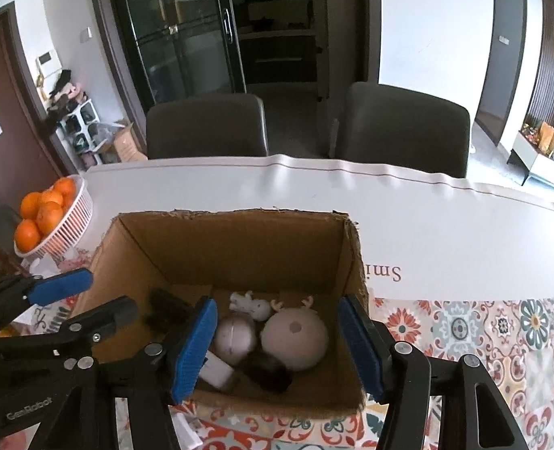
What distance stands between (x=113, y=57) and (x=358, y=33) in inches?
57.18

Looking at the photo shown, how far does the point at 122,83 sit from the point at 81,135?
0.497 m

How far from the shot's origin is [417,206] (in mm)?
395

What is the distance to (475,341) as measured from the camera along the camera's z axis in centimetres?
22.7

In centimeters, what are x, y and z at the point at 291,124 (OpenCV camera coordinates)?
(12.3, -86.6, 203.1)

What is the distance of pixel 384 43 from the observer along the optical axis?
0.843 metres

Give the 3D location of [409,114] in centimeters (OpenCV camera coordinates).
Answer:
(34.4, -29.2, 53.9)

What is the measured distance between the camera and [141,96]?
136.0cm

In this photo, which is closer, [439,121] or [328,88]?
[439,121]

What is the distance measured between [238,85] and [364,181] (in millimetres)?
1153

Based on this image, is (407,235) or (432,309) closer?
(432,309)

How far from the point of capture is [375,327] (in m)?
0.085

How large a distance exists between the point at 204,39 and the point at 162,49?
299 mm

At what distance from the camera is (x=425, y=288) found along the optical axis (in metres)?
0.293

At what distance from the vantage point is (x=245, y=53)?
8.311 ft

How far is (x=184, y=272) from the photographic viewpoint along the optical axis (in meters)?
0.289

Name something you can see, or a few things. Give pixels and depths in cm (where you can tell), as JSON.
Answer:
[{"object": "beige antlered ball", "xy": [293, 337], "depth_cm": 23.0}, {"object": "patterned cloth", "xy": [494, 340]}, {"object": "white table runner", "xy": [434, 220], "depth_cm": 36.9}, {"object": "blurred black round hub", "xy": [268, 371], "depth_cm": 21.3}, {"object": "pink ball", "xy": [232, 337], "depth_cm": 24.0}, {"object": "open cardboard box", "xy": [232, 235], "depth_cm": 22.5}]

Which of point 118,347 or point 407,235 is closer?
point 118,347
